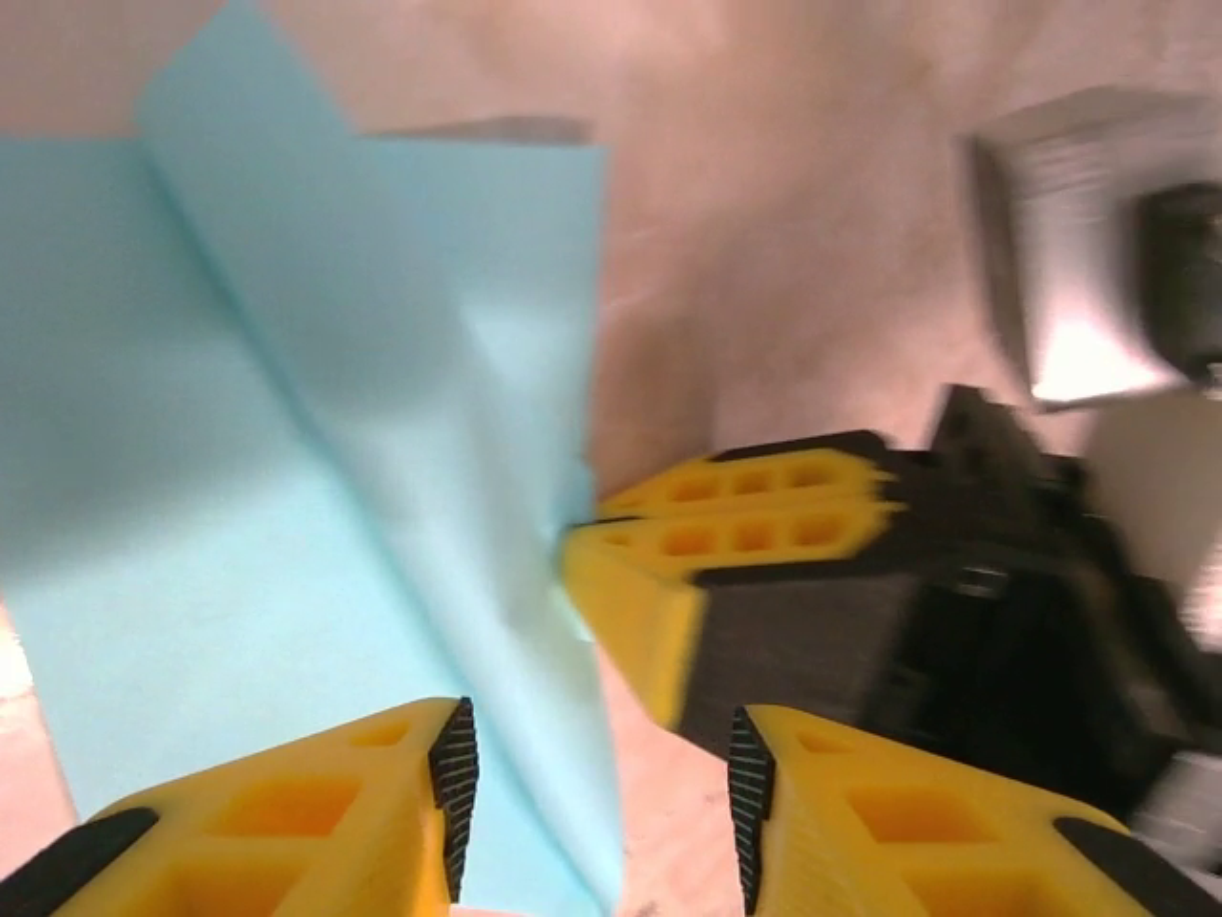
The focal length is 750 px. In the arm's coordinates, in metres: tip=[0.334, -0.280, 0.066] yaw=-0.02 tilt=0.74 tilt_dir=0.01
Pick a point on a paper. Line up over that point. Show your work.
Paper: at (291, 491)
Going straight down, the gripper lands at: (383, 556)
Error right in the image ≈ -0.013 m
Error up in the image ≈ 0.017 m
Image right, in the arm's axes = (cos(yaw), sin(yaw)) = (cos(-0.02), sin(-0.02)) = (1.000, -0.020)
Image up, in the arm's axes = (-sin(yaw), cos(yaw)) = (0.020, 1.000)
Move = error right * image right + error up * image up = -0.013 * (1.000, -0.020) + 0.017 * (0.020, 1.000) = (-0.013, 0.017) m
Goal = tip + move = (0.334, -0.280) + (-0.013, 0.017) = (0.321, -0.263) m
Length of the move = sqrt((-0.013)^2 + 0.017^2) = 0.021 m
Lined up before moving (within 0.02 m)? 0.021 >= 0.02, so no
